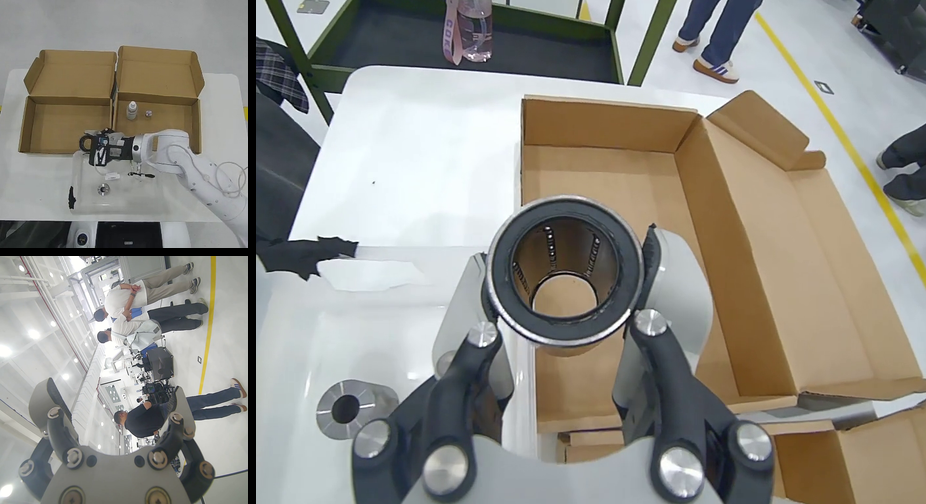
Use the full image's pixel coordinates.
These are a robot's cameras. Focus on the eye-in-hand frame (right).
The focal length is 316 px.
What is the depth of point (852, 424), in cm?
22.2
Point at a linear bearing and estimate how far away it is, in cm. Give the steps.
Location: (566, 328)
Opposite edges: (486, 271), (643, 271)
Apparent size = 643 − 486 = 157 px
Real size ≈ 5.3 cm
Depth = focal length × real size ÷ apparent size = 316 × 5.3 ÷ 157 = 10.7 cm
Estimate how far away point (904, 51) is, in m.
2.09
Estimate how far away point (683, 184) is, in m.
0.40
